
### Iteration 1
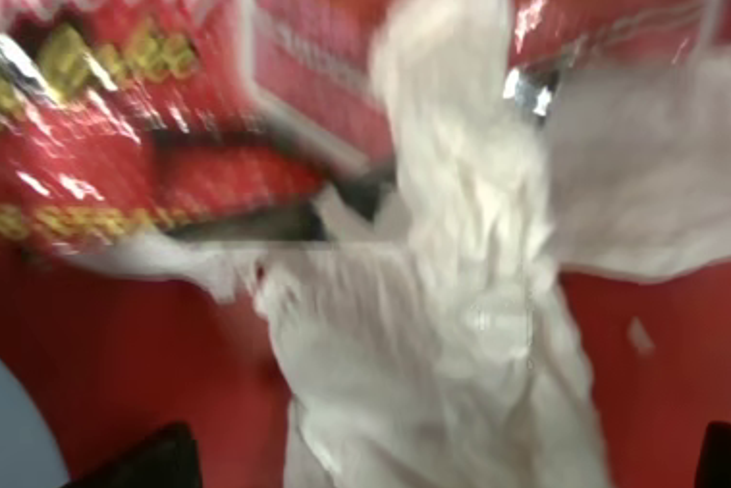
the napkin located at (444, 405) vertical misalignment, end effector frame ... up by 3 mm

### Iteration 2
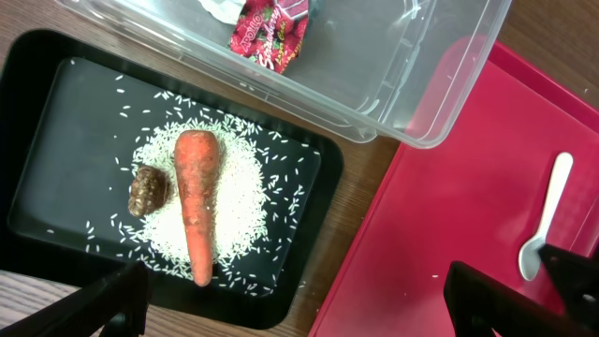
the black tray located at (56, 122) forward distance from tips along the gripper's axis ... 178 mm
